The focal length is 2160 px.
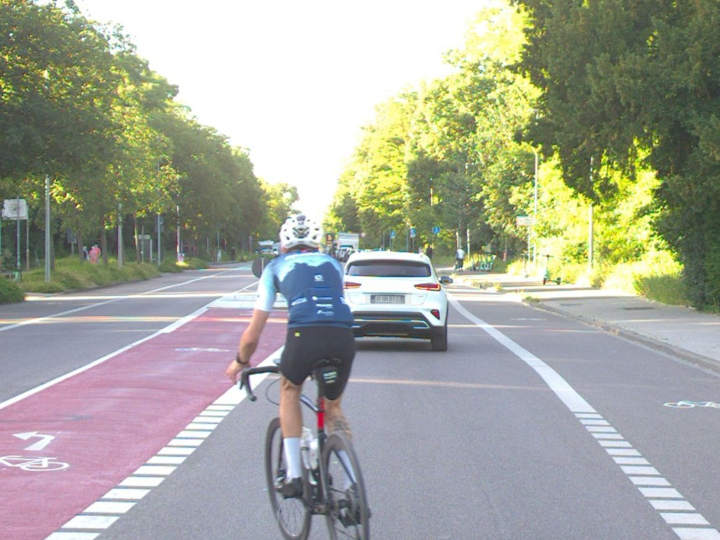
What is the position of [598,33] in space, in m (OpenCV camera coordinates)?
(5.08, -4.99, 45.77)

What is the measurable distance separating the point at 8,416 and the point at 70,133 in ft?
143

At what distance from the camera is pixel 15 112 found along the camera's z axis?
201 feet

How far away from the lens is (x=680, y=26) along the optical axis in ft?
146

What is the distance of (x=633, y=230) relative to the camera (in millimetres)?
77380

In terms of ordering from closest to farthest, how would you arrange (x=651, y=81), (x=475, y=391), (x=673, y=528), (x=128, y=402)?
1. (x=673, y=528)
2. (x=128, y=402)
3. (x=475, y=391)
4. (x=651, y=81)

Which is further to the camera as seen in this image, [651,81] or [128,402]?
[651,81]

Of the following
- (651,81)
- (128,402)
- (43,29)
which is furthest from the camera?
(43,29)

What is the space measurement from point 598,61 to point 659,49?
4.52 feet

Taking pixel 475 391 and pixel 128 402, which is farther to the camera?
pixel 475 391

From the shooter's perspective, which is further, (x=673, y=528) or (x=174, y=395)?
(x=174, y=395)

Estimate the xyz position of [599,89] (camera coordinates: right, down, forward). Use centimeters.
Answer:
(528, -395, 4746)

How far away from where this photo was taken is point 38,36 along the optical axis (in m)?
60.3

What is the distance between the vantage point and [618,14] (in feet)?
152

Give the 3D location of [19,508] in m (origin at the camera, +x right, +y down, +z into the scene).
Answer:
(-1.98, 1.37, 12.60)

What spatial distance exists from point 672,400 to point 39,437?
8.08 m

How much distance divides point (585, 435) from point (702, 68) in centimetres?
2697

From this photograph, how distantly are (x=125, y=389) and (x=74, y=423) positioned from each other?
12.7 feet

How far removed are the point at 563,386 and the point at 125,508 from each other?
1235 cm

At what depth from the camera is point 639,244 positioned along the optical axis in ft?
253

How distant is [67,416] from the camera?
1872cm

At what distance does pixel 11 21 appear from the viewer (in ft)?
196

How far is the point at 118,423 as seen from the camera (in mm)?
18385
